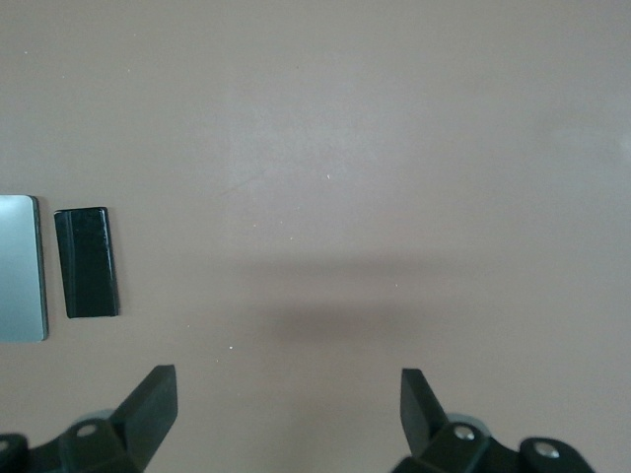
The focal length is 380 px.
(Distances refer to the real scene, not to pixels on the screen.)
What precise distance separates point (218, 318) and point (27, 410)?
0.33 metres

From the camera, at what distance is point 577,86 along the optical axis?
515 millimetres

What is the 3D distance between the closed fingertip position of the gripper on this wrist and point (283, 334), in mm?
401

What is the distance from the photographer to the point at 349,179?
0.53 meters

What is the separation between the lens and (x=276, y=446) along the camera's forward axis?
0.57 m

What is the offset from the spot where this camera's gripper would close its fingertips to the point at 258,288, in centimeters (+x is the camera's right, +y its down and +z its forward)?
(-7.4, 1.2, 38.4)

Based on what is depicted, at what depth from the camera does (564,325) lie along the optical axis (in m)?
0.55

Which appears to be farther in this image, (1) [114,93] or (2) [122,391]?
(2) [122,391]

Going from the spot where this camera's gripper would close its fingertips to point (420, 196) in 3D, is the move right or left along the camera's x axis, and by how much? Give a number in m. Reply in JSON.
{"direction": "right", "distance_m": 0.154}

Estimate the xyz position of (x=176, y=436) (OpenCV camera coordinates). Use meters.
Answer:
(-0.214, 0.301, 0.574)

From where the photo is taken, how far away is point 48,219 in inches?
21.18

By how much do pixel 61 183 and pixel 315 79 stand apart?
0.38 metres

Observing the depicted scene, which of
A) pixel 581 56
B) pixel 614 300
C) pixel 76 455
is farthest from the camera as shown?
pixel 614 300

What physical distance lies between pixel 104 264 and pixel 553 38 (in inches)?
27.32

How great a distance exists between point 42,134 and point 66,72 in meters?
0.09

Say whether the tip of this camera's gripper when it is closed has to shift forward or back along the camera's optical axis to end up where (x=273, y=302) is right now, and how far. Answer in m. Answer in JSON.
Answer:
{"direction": "forward", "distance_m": 0.386}

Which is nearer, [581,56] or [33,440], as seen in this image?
[581,56]

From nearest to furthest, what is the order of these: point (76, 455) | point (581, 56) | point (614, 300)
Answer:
point (76, 455)
point (581, 56)
point (614, 300)

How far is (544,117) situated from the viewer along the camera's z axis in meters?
0.52

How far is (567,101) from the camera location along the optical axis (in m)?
0.52

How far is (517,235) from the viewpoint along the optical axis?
538 millimetres

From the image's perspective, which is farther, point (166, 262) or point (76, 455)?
point (166, 262)

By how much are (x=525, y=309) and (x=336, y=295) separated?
0.906 ft

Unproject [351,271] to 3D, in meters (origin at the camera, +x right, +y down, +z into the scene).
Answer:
(0.048, 0.048, 0.544)

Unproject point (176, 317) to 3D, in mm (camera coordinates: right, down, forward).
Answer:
(-205, 116, 553)

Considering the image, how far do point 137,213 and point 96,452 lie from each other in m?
0.49

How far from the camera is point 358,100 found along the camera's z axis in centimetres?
51.8
